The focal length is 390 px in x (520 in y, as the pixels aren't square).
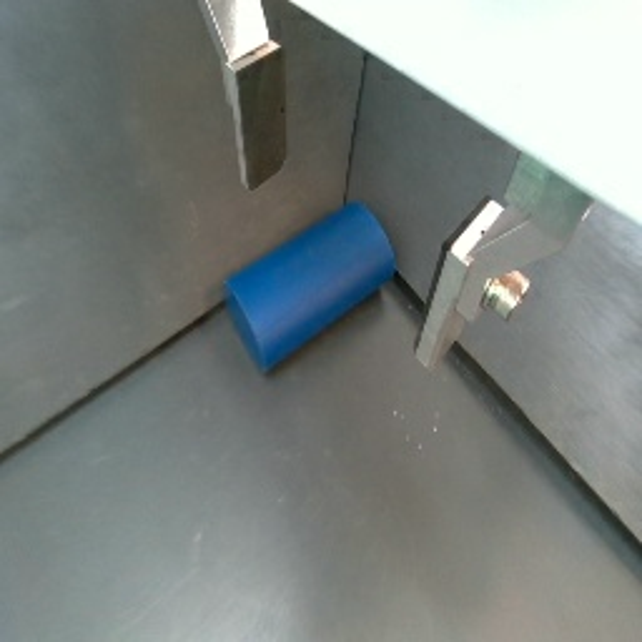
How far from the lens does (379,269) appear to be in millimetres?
254

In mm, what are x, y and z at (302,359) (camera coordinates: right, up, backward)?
(-7, -17, -250)

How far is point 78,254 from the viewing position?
0.216 metres

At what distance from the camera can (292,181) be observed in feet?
0.903

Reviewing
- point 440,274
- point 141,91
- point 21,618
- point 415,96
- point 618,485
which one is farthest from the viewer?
point 415,96

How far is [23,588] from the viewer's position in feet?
0.611

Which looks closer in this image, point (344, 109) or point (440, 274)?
point (440, 274)

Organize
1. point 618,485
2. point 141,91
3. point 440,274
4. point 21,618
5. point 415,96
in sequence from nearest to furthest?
point 440,274 → point 21,618 → point 618,485 → point 141,91 → point 415,96

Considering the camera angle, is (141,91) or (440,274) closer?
(440,274)

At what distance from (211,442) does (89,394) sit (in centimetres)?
7.9

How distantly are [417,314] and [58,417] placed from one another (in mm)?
228

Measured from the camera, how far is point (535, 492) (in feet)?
0.713

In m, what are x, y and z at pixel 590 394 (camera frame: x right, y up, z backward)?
(0.150, -0.029, -0.210)

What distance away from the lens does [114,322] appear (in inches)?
8.97

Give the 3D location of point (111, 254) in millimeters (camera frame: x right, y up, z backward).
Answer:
(-116, 30, -224)

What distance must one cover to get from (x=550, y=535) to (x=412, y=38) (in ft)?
0.692

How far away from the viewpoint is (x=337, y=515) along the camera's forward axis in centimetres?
20.8

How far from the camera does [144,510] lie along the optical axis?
204 mm

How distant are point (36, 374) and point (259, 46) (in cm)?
17.7

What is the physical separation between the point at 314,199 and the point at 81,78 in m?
0.150

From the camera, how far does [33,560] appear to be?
19.2cm

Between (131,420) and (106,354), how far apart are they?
32 millimetres

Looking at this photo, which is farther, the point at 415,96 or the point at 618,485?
the point at 415,96
